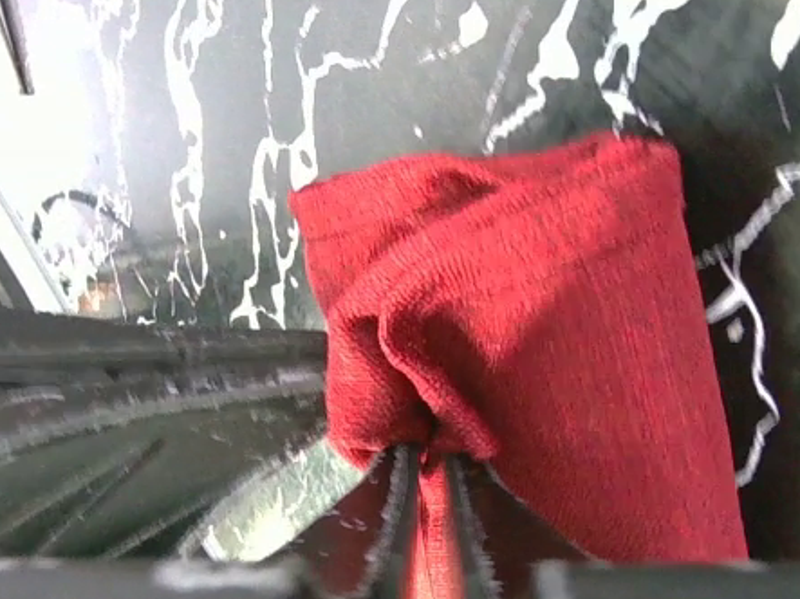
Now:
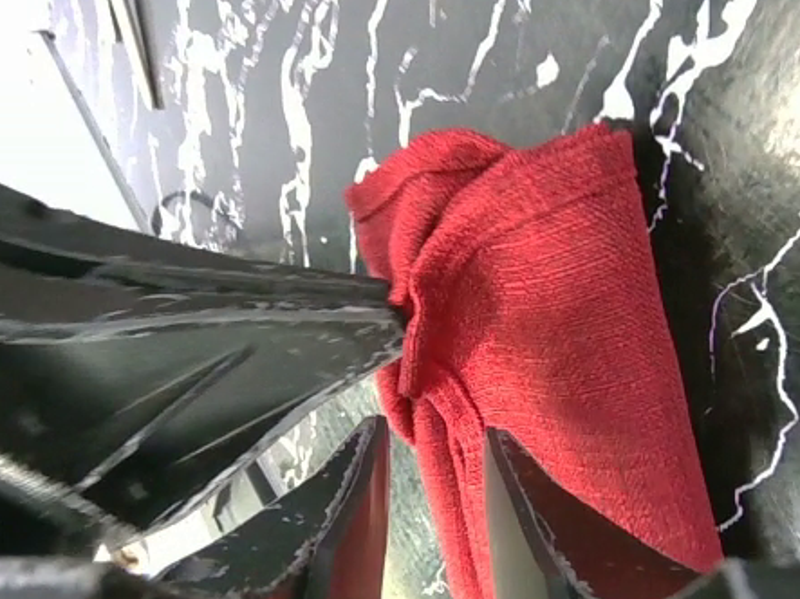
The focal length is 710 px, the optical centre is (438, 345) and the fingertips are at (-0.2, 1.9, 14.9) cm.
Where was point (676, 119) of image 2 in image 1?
[627, 74]
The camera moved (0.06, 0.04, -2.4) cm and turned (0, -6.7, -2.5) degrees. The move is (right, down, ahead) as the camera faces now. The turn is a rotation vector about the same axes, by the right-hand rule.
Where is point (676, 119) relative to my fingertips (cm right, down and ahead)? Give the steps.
Same point in image 1: (627, 74)
Lens distortion: small
With the camera's turn undone = (627, 74) rotated by (0, 6.7, 2.5) degrees = (732, 74)
Parallax in x = 732 - 676 = 56 px
Pixels from centre = 732 - 438 = 294 px
Depth = (focal length × move right - pixels from centre × move ahead) / parallax = (710 × 0.06 - 294 × (-2.4)) / 56 = (42.6 - (-705.6)) / 56 = 748.2 / 56 = 13.4 cm
Right of the camera = (x - centre x) × depth / focal length = (676 - 438) × 13.4 / 710 = 4.5 cm
Down from the camera = (y - centre y) × depth / focal length = (119 - 345) × 13.4 / 710 = -4.3 cm
From the fingertips = (right, down, depth) - fingertips = (4.5, -4.3, 13.4) - (-0.2, 1.9, 14.9) = (4.7, -6.2, -1.5) cm
Would closing now pinch that exact spot? no
